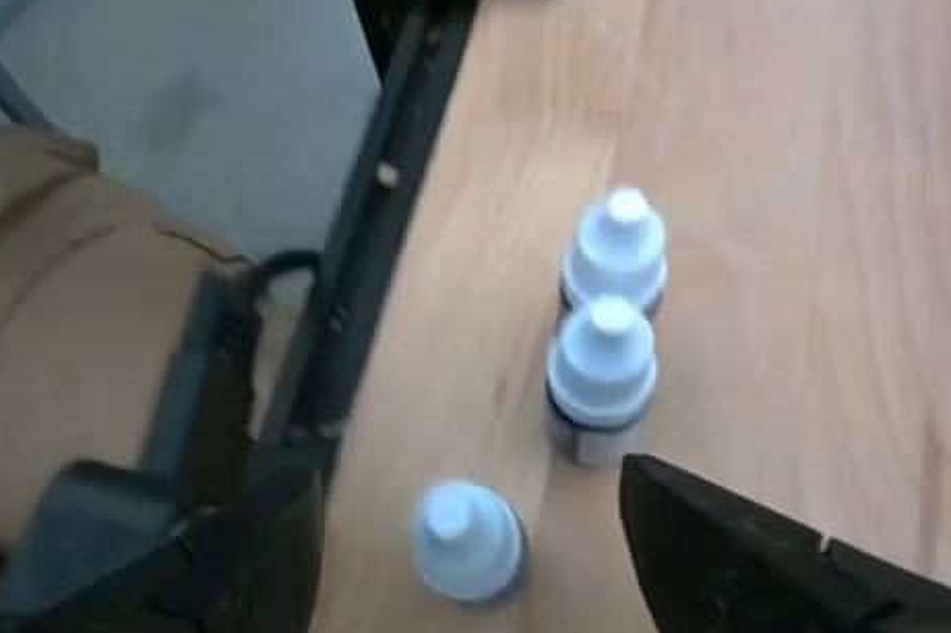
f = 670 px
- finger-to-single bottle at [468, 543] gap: 19 mm.
